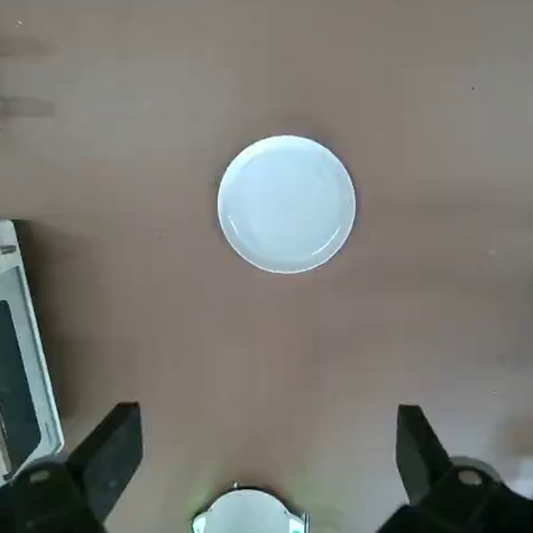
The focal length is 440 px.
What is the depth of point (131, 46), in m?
0.55
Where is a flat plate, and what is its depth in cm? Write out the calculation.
Location: (285, 203)
Endpoints: (217, 204), (356, 204)
Size in pixels = 356 - 217 = 139 px
True size ≈ 18.6 cm
Depth = focal length × true size / size in pixels = 440 × 18.6 / 139 = 58.9 cm
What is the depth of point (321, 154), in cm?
56.8
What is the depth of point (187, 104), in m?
0.57
